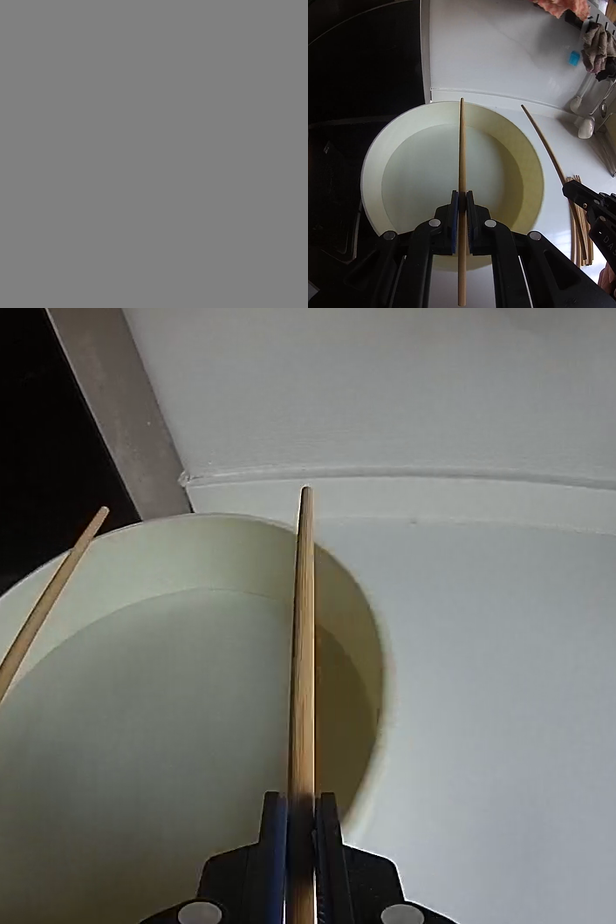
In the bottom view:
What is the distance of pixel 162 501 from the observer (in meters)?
0.425

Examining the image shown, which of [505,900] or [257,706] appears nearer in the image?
[505,900]

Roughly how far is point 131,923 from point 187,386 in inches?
14.67

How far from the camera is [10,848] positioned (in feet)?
0.809

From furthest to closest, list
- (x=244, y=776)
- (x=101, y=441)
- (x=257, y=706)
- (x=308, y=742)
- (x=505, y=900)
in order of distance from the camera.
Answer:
(x=101, y=441)
(x=257, y=706)
(x=244, y=776)
(x=505, y=900)
(x=308, y=742)

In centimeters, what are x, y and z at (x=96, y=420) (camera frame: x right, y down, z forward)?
(-14.4, -14.0, 33.7)

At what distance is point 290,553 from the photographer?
0.997ft

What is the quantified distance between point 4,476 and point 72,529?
7.7 cm

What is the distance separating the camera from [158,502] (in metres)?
0.419

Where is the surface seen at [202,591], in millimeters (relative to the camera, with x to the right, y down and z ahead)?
(-70, -17, 359)

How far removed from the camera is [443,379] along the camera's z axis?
13.48 inches

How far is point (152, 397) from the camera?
0.401 metres

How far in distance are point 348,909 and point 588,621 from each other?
29.9 cm

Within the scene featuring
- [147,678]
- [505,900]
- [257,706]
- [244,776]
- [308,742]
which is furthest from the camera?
[147,678]

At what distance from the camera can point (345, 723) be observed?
0.878ft

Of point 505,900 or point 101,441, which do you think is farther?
point 101,441

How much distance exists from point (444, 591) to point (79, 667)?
250mm

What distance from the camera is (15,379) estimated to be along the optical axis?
316 millimetres

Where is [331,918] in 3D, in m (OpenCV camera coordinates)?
(0.004, 0.048, 0.076)

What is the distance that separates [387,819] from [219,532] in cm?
19.5

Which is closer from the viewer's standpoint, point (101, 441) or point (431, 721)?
point (431, 721)

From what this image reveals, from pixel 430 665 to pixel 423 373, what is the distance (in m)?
0.202

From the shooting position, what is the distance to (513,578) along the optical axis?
35.4cm
